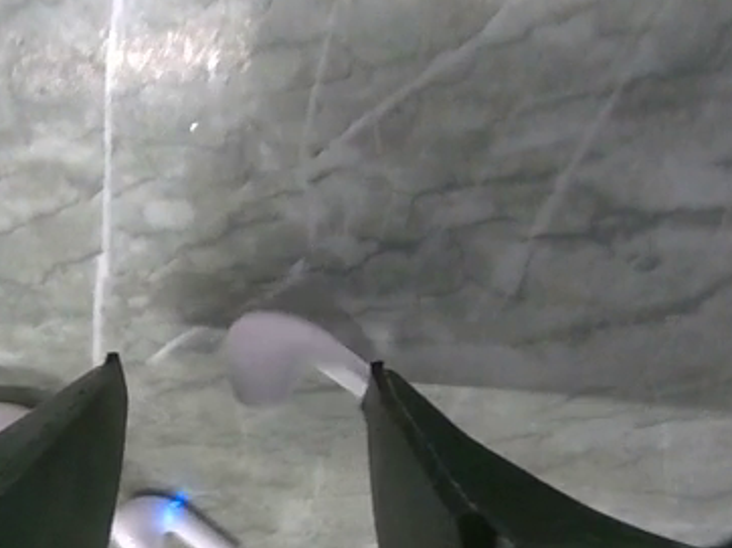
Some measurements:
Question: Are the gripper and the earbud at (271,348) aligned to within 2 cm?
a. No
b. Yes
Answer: b. Yes

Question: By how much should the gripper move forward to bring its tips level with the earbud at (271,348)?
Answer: 0.011 m

